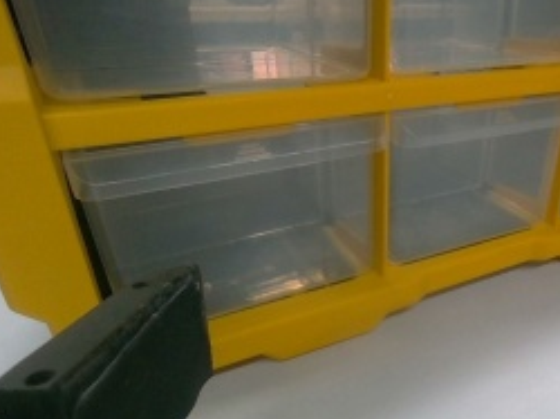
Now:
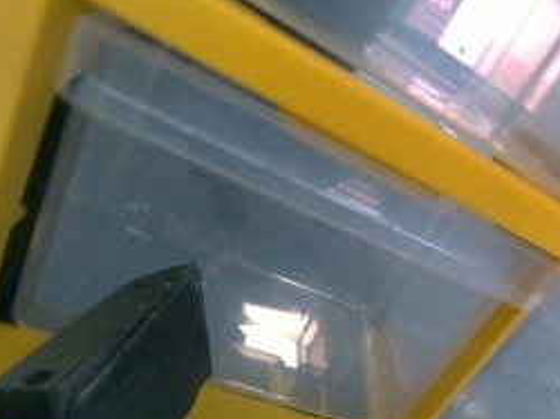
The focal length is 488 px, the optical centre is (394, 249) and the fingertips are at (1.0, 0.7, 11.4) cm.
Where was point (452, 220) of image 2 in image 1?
[313, 131]
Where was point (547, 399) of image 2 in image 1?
[471, 197]
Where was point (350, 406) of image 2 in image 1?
[340, 270]
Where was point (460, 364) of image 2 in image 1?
[377, 206]
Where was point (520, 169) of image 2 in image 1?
[325, 79]
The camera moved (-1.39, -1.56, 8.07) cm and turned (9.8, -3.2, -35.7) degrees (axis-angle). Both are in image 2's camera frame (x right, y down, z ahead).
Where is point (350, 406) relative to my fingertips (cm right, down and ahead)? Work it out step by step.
In image 1: (340, 270)
Lens distortion: small
Without the rotation = (340, 270) rotated by (-9.8, 3.2, 35.7) degrees = (338, 321)
Disparity in y = 321 - 406 = -85 px
Pixels from centre = 321 - 249 = 72 px
Depth = (focal length * move down - pixels from centre * move ahead) / disparity = (488 * (-1.56) - 72 * 8.07) / (-85) = (-761.28 - 581.04) / (-85) = -1342.32 / (-85) = 15.8 cm
Right of the camera = (x - centre x) * depth / focal length = (350 - 394) * 15.8 / 488 = -1.4 cm
Down from the camera = (y - centre y) * depth / focal length = (406 - 249) * 15.8 / 488 = 5.1 cm
Offset = (right, down, depth) - fingertips = (-1.4, 5.1, 15.8) - (1.0, 0.7, 11.4) = (-2.4, 4.4, 4.4) cm
Between the fingers? no
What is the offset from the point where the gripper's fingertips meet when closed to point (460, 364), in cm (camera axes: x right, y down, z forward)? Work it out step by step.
In image 1: (377, 206)
Lens distortion: small
Without the rotation = (377, 206) rotated by (-9.8, 3.2, 35.7) degrees = (406, 291)
Disparity in y = 291 - 364 = -73 px
Pixels from centre = 291 - 249 = 42 px
Depth = (focal length * move down - pixels from centre * move ahead) / disparity = (488 * (-1.56) - 42 * 8.07) / (-73) = (-761.28 - 338.94) / (-73) = -1100.22 / (-73) = 15.1 cm
Right of the camera = (x - centre x) * depth / focal length = (460 - 394) * 15.1 / 488 = 2.0 cm
Down from the camera = (y - centre y) * depth / focal length = (364 - 249) * 15.1 / 488 = 3.6 cm
Offset = (right, down, depth) - fingertips = (2.0, 3.6, 15.1) - (1.0, 0.7, 11.4) = (1.0, 2.9, 3.7) cm
Between the fingers? no
